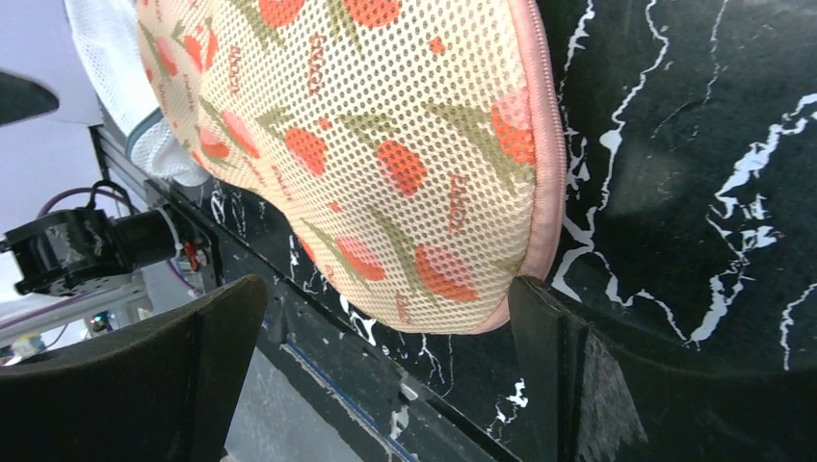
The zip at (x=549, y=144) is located 3in from the end effector's fingertips.
